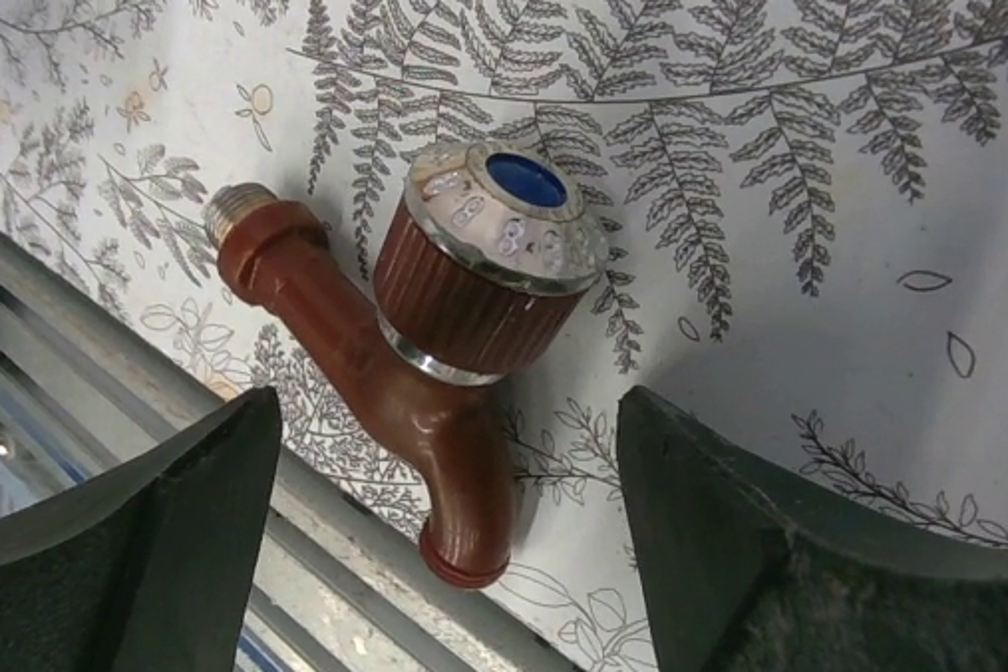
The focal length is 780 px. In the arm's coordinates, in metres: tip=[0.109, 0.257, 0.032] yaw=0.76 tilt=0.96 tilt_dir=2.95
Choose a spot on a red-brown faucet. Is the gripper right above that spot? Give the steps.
Red-brown faucet: at (494, 251)
Going straight down, the gripper lands at: (461, 403)
Error right in the image ≈ 0.020 m
Error up in the image ≈ 0.031 m
Image right, in the arm's axes = (cos(yaw), sin(yaw)) = (cos(0.76), sin(0.76)) = (0.725, 0.689)
Image up, in the arm's axes = (-sin(yaw), cos(yaw)) = (-0.689, 0.725)
Move = error right × image right + error up × image up = 0.020 × (0.725, 0.689) + 0.031 × (-0.689, 0.725) = (-0.007, 0.036) m
Goal = tip + move = (0.109, 0.257) + (-0.007, 0.036) = (0.102, 0.293) m
Length of the move = √((-0.007)² + 0.036²) = 0.037 m
Lined up (within 0.02 m)? 0.037 ≥ 0.02, so no
